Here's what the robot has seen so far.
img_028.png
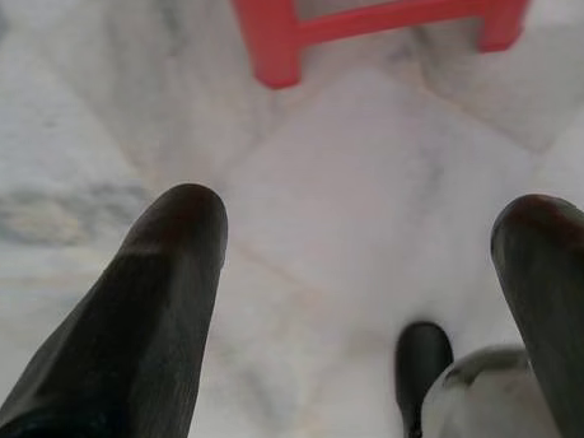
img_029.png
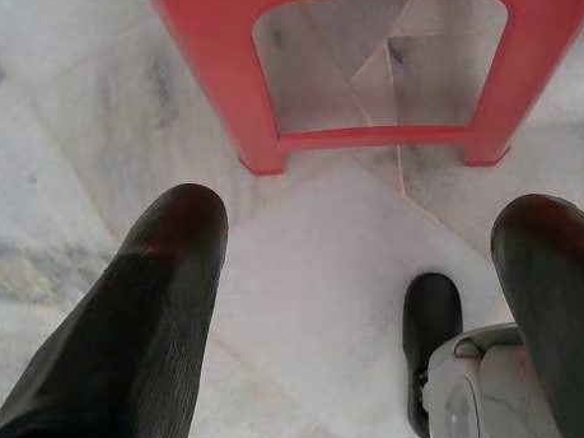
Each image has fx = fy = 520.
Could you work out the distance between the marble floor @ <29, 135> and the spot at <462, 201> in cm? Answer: About 59.4 cm
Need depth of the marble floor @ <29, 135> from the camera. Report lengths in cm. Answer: About 73.3 cm
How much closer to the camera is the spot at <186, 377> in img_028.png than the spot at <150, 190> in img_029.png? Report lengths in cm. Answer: 62.2 cm
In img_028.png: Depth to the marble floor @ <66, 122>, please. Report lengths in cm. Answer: About 71.7 cm
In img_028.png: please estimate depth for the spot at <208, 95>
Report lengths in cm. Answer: About 68.2 cm
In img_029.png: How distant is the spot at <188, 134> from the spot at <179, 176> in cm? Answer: About 5.8 cm
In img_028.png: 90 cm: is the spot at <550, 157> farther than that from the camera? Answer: Nope
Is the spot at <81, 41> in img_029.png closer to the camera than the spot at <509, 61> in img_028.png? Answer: Nope
